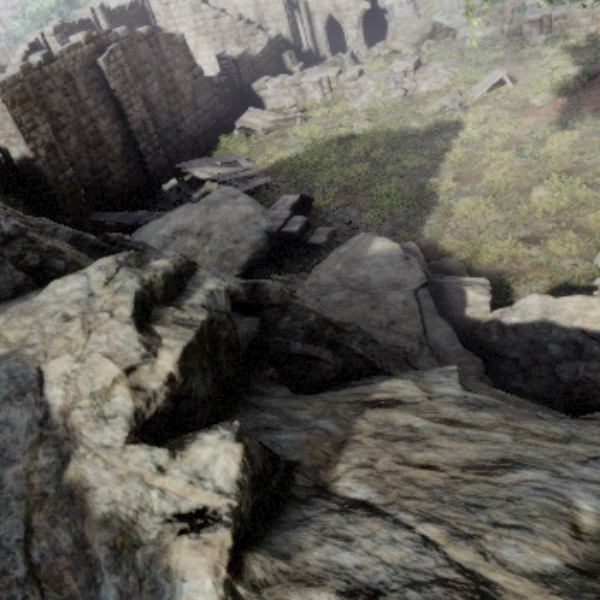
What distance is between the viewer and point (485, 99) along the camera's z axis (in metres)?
22.5

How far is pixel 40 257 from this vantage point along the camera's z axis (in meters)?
6.93

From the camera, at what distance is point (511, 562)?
9.73ft

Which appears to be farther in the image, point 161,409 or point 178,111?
point 178,111

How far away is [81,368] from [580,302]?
7.95m

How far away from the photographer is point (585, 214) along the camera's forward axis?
1428cm

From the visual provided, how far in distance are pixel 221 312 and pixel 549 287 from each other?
9.27 meters

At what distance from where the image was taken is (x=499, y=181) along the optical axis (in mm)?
16897

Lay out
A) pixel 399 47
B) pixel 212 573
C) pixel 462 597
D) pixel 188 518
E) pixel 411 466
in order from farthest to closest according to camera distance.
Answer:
pixel 399 47, pixel 411 466, pixel 188 518, pixel 212 573, pixel 462 597

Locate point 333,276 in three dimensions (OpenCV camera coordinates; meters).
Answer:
(0.76, -0.61, 12.94)

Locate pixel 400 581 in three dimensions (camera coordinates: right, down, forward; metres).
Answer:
(0.50, 1.40, 2.95)

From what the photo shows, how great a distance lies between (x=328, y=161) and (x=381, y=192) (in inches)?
160

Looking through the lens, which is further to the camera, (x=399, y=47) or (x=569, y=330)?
(x=399, y=47)

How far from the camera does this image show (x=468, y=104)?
72.6 ft

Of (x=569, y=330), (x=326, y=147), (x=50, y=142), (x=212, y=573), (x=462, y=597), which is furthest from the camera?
(x=326, y=147)

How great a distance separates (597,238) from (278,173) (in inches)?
522

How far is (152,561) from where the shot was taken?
331 cm

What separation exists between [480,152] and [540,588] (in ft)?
59.3

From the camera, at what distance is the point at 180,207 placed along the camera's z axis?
68.5 feet

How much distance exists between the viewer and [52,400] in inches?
179

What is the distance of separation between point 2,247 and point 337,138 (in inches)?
747

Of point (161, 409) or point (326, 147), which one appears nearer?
point (161, 409)

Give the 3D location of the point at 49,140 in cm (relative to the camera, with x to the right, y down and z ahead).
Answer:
(-979, -629, 2053)
